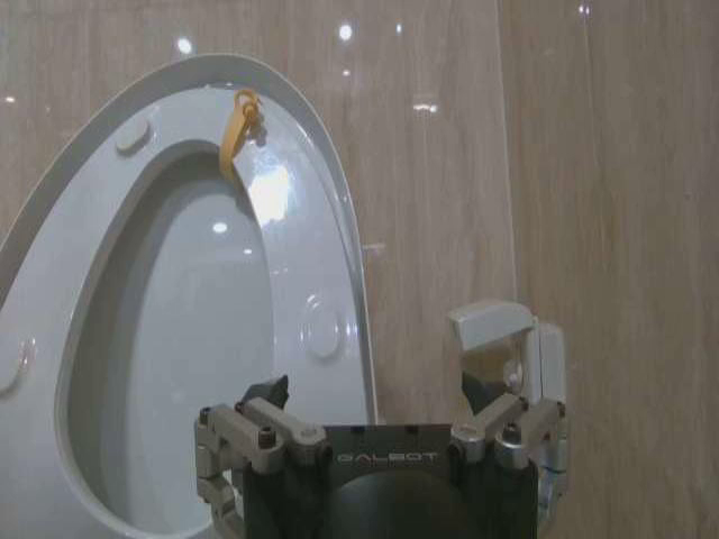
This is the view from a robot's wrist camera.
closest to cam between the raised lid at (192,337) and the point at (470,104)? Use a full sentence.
Out of the raised lid at (192,337) and the point at (470,104), closest to the camera is the raised lid at (192,337).
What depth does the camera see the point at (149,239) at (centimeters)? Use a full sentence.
The z-distance from the camera to the point at (149,239) is 39.5 cm.
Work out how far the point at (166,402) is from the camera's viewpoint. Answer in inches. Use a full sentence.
From where the picture was taken, the point at (166,402) is about 14.8 in away.
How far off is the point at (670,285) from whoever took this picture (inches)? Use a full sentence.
The point at (670,285) is at a depth of 15.7 in.
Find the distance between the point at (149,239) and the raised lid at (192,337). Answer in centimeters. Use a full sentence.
The raised lid at (192,337) lies at a distance from the point at (149,239) of about 9.4 cm.
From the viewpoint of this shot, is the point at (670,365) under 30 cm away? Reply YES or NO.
NO
